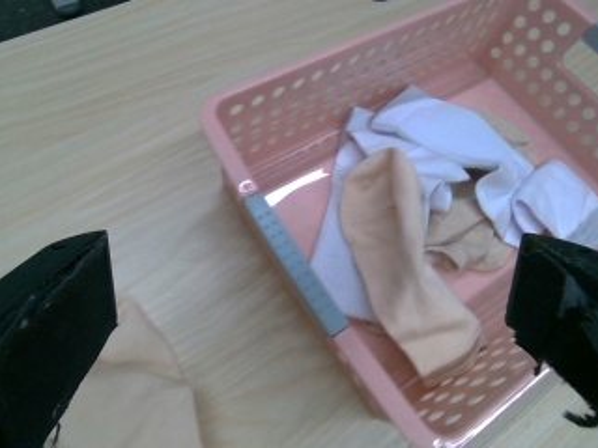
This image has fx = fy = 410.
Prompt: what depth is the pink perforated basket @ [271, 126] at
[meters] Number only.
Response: 0.278

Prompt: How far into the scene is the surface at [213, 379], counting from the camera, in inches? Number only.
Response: 9.6

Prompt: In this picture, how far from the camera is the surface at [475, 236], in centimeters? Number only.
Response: 29.0

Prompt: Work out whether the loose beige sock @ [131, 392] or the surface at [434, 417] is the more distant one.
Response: loose beige sock @ [131, 392]

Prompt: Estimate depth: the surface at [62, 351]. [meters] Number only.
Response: 0.069

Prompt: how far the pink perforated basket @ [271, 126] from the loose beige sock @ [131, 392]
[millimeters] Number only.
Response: 192

